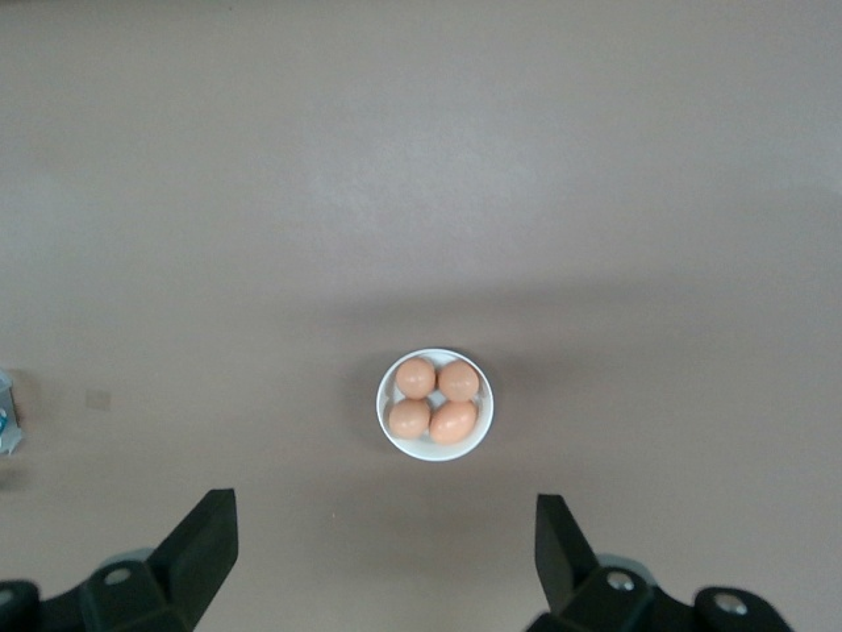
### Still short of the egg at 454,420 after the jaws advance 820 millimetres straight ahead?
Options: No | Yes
No

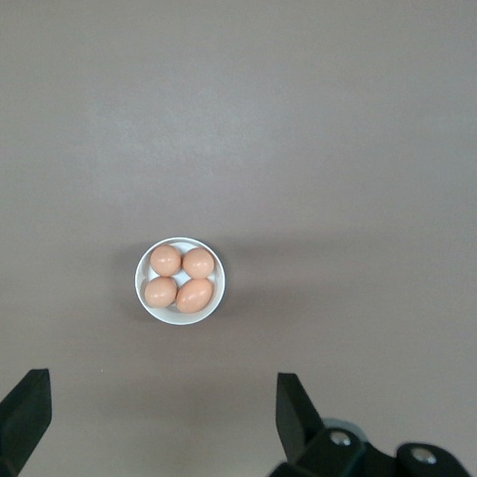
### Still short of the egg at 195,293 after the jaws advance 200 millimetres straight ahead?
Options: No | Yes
Yes

